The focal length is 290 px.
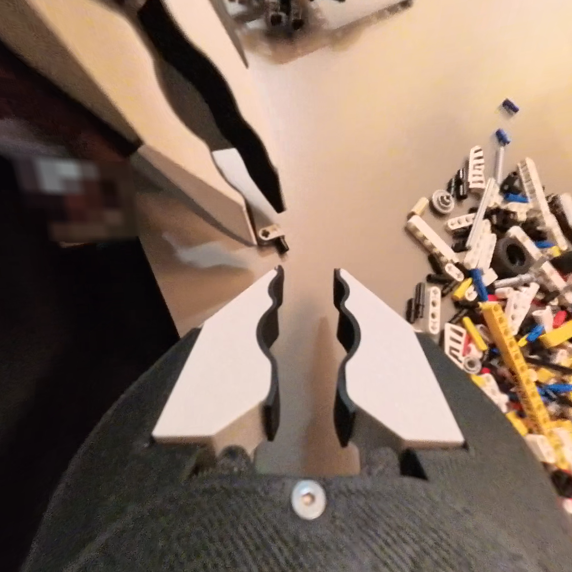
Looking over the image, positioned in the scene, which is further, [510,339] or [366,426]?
[510,339]

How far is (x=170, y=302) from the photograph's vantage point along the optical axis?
0.154 meters

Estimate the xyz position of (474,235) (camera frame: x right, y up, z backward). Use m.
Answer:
(0.130, 0.034, -0.192)

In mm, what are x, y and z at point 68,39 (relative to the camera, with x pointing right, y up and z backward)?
(-62, 71, -93)

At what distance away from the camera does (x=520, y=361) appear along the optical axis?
0.548 ft

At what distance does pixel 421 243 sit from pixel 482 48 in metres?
0.229

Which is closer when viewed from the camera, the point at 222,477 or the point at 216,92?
the point at 222,477

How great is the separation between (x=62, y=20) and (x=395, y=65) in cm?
23.5

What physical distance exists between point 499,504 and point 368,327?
53mm

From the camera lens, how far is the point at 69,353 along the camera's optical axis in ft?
0.472

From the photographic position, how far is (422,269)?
19.1 centimetres

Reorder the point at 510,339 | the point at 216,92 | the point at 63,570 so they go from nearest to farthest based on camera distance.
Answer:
1. the point at 63,570
2. the point at 216,92
3. the point at 510,339

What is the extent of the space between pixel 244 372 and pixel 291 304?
90mm

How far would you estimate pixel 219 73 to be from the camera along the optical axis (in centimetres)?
13.0

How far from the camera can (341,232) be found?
186mm

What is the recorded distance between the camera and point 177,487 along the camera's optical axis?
2.04 inches

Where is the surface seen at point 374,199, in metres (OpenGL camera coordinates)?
(0.062, 0.059, -0.198)

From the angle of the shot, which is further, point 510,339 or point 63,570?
point 510,339

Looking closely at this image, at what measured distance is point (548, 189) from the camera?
24.0 centimetres

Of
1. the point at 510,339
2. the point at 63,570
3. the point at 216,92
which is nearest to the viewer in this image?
the point at 63,570

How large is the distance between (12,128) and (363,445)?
220 millimetres

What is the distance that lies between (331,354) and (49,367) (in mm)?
134

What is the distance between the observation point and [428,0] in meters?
0.271
